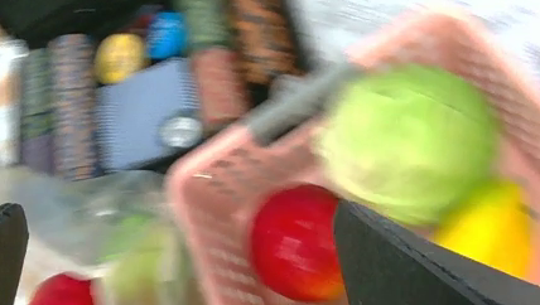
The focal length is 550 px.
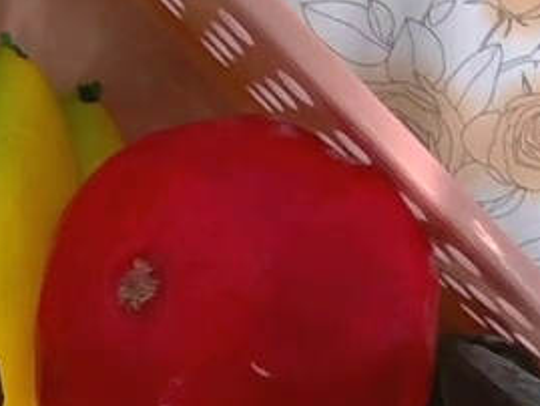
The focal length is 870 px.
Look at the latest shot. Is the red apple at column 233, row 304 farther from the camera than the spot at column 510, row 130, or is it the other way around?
The spot at column 510, row 130
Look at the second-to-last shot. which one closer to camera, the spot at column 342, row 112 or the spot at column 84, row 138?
The spot at column 342, row 112
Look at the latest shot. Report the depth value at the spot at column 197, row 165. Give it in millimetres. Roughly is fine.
138 mm
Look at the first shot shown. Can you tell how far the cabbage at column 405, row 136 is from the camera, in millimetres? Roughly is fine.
301 mm
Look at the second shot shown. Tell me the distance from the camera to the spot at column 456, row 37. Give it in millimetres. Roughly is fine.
229 mm
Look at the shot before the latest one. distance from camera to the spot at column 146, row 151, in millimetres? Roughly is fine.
449 mm
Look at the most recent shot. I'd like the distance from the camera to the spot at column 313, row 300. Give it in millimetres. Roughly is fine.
129 mm
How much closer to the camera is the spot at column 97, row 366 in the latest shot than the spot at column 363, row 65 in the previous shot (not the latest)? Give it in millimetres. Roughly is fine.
212 mm
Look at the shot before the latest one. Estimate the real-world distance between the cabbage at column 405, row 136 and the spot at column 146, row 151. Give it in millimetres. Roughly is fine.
228 mm
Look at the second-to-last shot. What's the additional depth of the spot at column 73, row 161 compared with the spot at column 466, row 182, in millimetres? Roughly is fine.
140 mm
